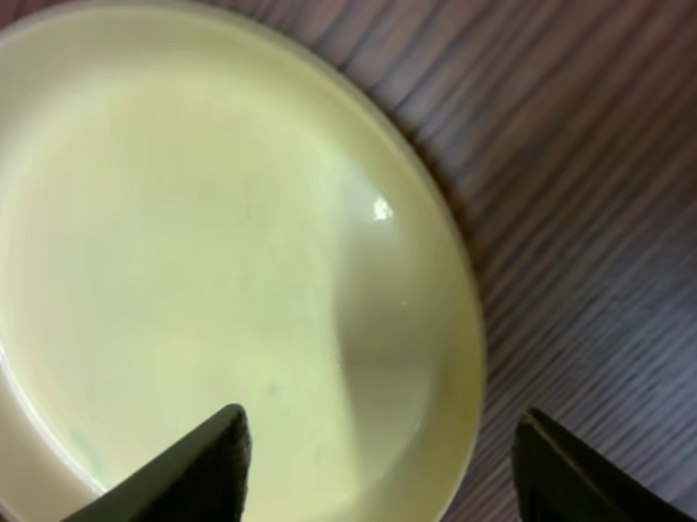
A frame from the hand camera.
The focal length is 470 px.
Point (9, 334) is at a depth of 0.175 meters.
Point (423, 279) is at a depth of 0.131 meters.
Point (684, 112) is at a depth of 0.108 meters.
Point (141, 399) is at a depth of 0.167 meters.
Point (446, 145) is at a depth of 0.123 meters.
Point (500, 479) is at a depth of 0.143 meters.
